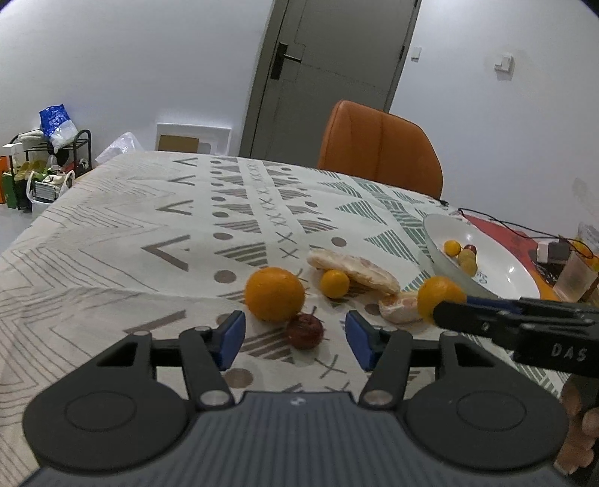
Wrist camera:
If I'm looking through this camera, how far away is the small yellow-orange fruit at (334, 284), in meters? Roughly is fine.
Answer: 0.23 meters
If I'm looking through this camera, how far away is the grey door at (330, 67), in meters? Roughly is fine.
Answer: 1.39 meters
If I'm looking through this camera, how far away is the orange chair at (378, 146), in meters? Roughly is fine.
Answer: 0.80 meters
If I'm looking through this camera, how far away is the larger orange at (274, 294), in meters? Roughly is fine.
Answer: 0.18 meters
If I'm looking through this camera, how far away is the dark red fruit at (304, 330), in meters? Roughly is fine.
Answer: 0.18 meters
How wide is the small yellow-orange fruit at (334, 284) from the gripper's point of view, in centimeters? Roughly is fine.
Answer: 3 centimeters
